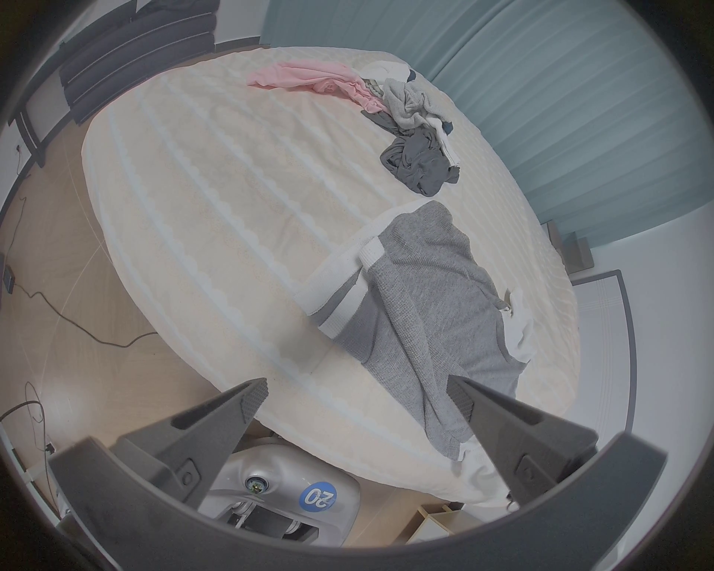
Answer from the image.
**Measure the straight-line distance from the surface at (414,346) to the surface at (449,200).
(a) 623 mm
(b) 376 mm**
(b) 376 mm

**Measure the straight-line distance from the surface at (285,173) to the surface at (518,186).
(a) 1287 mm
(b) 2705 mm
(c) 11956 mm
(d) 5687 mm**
(a) 1287 mm

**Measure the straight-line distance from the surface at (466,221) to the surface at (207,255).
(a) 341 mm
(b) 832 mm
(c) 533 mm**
(c) 533 mm

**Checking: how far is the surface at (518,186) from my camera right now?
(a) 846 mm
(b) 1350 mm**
(a) 846 mm

